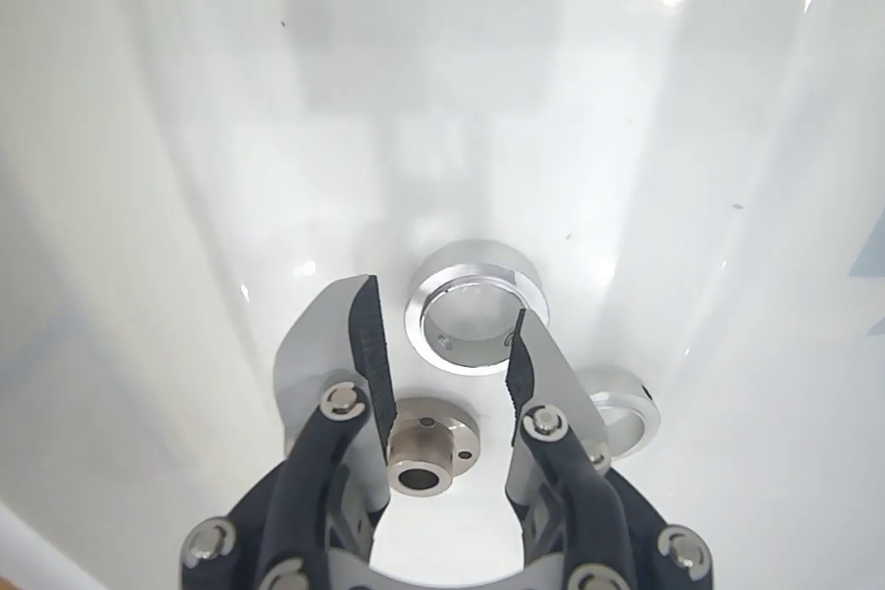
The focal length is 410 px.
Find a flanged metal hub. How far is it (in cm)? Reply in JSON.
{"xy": [424, 457], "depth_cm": 17.6}
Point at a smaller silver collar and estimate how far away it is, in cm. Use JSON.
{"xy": [626, 421], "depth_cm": 18.0}
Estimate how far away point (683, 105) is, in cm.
11.1
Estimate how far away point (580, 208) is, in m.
0.130
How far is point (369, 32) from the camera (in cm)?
10.3
